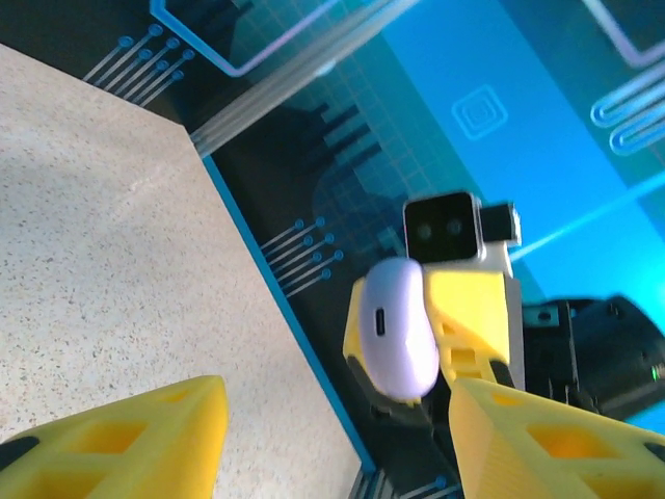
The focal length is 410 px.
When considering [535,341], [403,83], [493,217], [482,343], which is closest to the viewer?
[482,343]

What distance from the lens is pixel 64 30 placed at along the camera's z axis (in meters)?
0.488

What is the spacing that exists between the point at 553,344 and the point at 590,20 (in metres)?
0.694

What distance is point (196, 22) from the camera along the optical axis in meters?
0.578

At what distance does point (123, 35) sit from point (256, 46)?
22.2 cm

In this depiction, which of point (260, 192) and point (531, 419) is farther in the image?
point (260, 192)

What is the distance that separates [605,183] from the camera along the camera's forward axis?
642 millimetres

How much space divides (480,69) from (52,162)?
2.154 feet

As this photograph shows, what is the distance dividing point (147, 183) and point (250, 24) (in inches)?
11.88

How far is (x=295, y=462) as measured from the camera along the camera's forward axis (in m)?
0.529

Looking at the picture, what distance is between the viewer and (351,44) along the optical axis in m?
0.749

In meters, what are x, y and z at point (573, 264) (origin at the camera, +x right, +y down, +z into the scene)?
(0.394, 0.026, 0.658)

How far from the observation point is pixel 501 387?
80mm

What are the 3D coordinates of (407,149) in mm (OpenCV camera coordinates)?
(137, -181, 735)

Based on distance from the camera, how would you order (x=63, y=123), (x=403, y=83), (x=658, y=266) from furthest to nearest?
(x=403, y=83) > (x=658, y=266) > (x=63, y=123)

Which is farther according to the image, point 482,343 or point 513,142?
point 513,142

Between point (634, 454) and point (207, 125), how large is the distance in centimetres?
85.6

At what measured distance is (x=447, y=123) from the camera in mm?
714

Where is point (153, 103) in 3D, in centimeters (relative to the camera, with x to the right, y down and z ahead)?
(-30.3, -24.6, 68.0)

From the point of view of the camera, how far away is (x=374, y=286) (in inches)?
5.20

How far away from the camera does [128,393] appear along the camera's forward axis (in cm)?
36.6

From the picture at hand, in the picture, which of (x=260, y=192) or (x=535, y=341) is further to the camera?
(x=260, y=192)

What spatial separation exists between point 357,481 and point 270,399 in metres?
0.229
